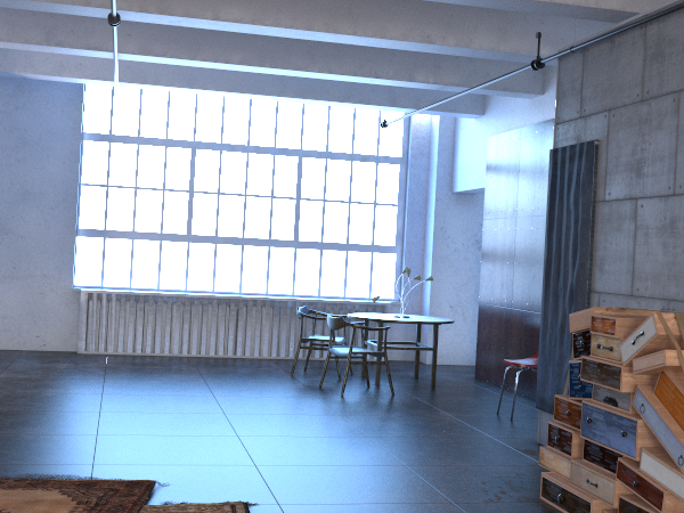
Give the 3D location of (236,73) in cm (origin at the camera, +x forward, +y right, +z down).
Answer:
(1270, -132, -229)

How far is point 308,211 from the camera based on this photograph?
14.7 meters

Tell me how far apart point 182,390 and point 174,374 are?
52.0 inches

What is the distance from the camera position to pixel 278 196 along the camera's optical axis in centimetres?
1456

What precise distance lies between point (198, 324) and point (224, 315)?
0.36 meters

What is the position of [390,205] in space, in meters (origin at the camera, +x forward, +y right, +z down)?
(14.90, 0.72, -0.75)

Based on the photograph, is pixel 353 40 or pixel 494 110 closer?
pixel 353 40

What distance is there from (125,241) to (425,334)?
445 centimetres

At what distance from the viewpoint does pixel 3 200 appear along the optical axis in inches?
538

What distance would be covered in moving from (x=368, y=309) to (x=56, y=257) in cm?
437

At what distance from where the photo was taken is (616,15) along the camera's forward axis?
7.68 metres

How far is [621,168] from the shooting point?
737 centimetres

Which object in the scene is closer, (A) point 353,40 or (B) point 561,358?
(B) point 561,358

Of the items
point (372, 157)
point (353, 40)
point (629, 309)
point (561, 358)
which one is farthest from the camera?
point (372, 157)

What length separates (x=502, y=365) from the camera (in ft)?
40.1

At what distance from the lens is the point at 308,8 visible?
29.1 ft

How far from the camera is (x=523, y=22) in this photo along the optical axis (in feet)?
30.5

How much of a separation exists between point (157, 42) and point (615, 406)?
6.64 meters

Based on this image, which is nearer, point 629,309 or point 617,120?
point 629,309

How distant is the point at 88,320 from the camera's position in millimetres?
13728

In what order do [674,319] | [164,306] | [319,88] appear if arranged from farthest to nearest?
1. [164,306]
2. [319,88]
3. [674,319]

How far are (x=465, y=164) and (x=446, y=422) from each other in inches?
215

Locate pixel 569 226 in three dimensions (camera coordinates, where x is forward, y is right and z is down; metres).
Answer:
(8.11, 1.84, -0.24)
